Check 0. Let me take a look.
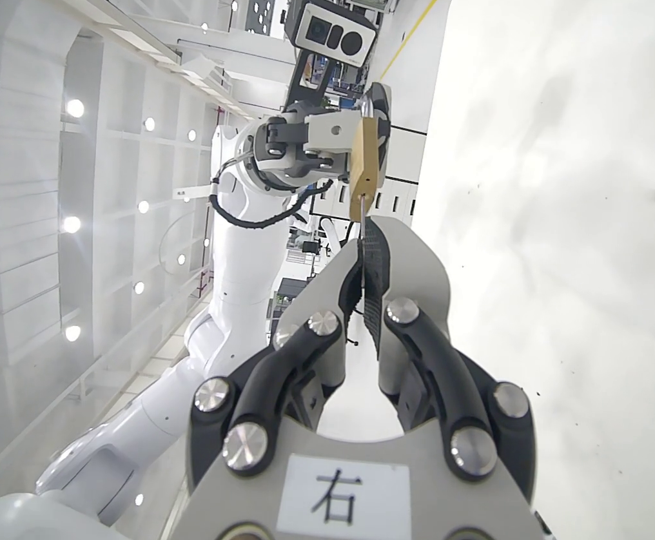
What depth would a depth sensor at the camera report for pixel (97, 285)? 4087 mm
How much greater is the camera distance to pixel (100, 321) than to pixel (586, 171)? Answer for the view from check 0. 4074 mm
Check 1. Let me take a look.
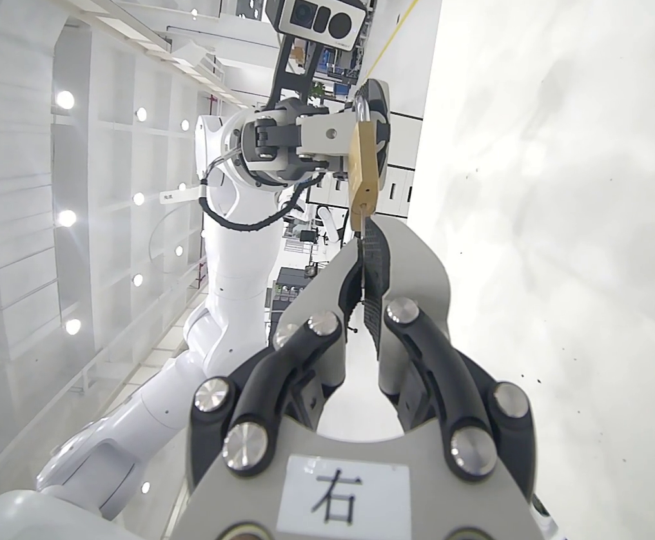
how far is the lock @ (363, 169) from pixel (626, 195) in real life 170 mm
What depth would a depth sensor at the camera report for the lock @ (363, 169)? 124 mm
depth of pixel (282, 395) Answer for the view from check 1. 74 mm
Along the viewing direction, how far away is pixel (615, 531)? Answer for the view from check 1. 163 mm
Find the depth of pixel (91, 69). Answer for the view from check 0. 3239 mm
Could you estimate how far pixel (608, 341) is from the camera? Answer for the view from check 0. 180 mm
